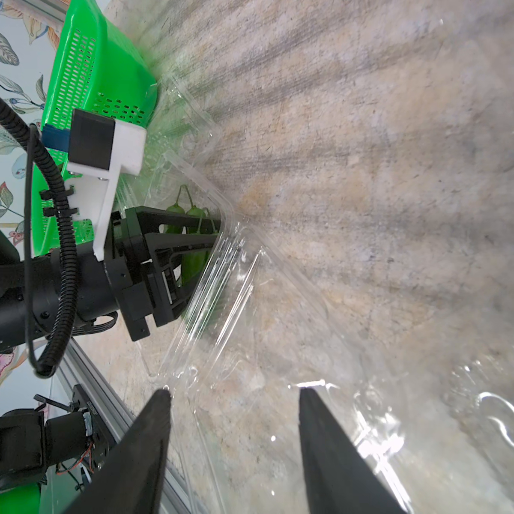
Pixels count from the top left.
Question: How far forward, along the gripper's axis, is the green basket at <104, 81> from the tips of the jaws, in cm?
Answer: Approx. 33.4 centimeters

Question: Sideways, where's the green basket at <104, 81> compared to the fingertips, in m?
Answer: 0.160 meters to the left

